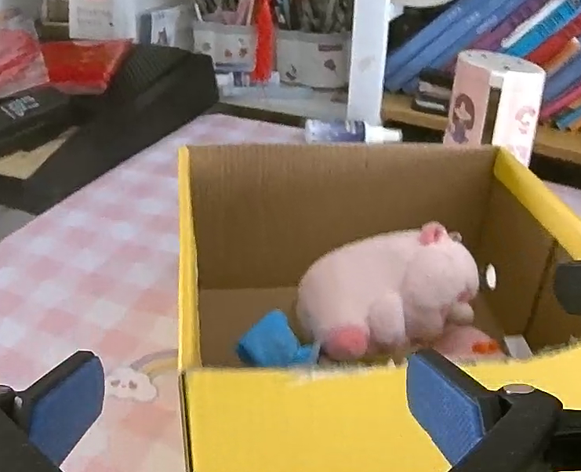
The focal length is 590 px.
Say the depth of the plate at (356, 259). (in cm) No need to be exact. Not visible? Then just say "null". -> null
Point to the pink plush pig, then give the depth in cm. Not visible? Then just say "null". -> (385, 285), 32 centimeters
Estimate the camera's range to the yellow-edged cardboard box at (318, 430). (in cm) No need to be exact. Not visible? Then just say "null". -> Roughly 22 centimeters from the viewpoint.
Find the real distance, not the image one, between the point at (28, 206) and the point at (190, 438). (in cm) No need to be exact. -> I get 44 centimeters.
